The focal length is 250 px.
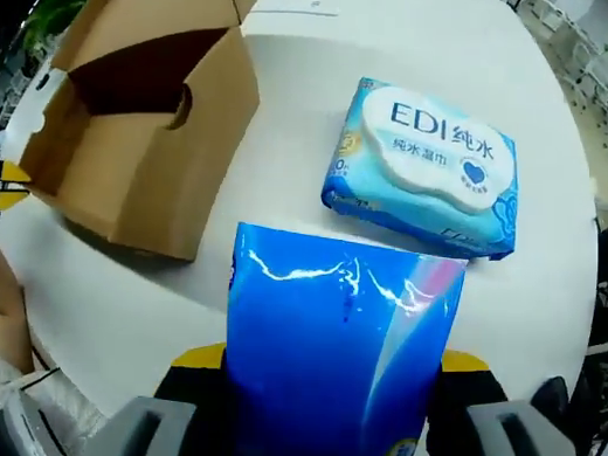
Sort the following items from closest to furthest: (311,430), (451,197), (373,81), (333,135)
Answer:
(311,430)
(451,197)
(373,81)
(333,135)

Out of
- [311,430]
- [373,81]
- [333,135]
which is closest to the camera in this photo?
[311,430]

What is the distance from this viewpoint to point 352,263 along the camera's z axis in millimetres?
78

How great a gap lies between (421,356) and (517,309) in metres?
0.17

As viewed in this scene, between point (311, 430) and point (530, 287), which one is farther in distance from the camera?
point (530, 287)

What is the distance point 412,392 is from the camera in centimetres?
6.8

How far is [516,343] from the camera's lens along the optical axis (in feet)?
0.46

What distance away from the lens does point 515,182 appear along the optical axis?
0.12 metres

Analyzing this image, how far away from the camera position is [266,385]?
0.243ft

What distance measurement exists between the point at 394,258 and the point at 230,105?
0.15 meters

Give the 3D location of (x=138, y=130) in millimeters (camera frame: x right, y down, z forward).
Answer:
(-183, -108, 209)

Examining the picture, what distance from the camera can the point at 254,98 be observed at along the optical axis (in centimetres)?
18.6

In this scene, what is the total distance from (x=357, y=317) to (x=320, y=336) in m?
0.01

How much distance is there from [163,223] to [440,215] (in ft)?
0.52

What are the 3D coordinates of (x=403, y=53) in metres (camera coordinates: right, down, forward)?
(0.112, -0.209, 0.218)

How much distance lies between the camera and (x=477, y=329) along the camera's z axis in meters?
0.15

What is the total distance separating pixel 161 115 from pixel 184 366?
243 millimetres

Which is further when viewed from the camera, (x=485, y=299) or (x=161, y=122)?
(x=161, y=122)

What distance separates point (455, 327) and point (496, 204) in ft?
0.32

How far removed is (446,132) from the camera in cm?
12.3

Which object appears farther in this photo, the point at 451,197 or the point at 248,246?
the point at 451,197

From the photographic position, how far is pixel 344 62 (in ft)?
0.70

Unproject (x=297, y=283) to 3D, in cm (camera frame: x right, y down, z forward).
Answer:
(-0.2, 1.8, 8.0)
